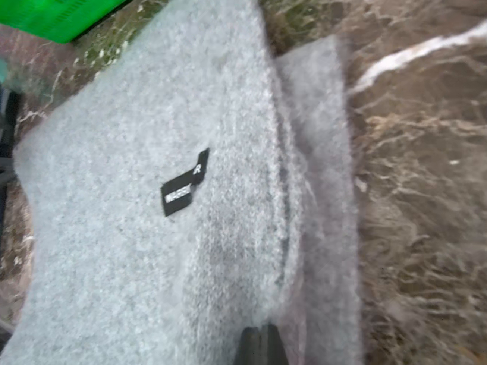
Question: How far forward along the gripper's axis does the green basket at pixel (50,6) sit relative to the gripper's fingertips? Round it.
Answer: 24 centimetres

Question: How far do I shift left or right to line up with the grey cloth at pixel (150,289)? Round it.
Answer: 6 centimetres left

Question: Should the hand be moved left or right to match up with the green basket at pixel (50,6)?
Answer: Left

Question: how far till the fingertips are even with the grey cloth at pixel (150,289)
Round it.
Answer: 4 centimetres

